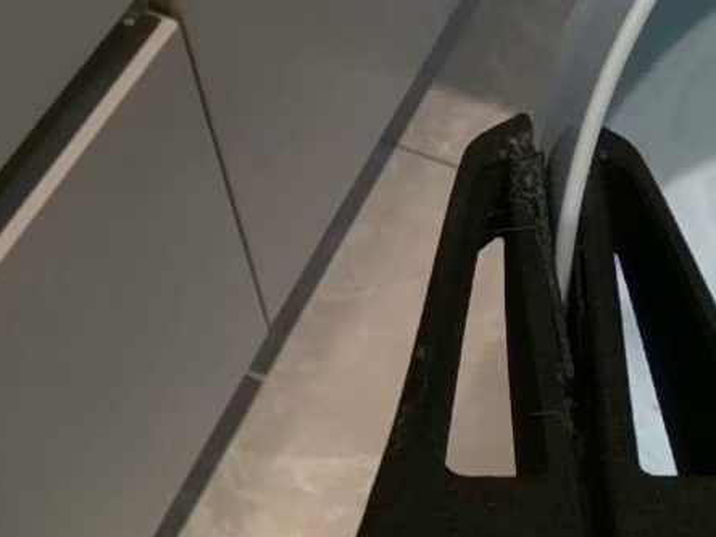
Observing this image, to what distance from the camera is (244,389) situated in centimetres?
81.6

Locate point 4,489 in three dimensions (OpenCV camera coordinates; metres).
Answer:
(-0.151, 0.094, 0.467)

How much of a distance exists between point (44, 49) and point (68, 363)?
158mm

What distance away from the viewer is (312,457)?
2.575 ft

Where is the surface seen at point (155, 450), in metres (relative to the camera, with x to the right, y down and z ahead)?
(-0.115, 0.102, 0.612)

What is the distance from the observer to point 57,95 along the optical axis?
1.297ft

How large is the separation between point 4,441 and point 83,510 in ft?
0.373

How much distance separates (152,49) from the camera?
0.450 m

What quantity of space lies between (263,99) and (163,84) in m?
0.116

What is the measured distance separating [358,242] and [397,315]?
76 millimetres

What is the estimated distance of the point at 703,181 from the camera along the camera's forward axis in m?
0.184

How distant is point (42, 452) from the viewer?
1.604 ft

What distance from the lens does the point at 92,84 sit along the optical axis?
1.404ft

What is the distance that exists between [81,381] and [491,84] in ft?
1.815

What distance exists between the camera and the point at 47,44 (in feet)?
1.242

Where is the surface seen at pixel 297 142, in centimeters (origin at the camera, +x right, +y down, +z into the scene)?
(-3.8, -7.8, 64.8)

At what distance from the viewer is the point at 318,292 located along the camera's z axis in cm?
85.1

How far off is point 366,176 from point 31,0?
555 millimetres
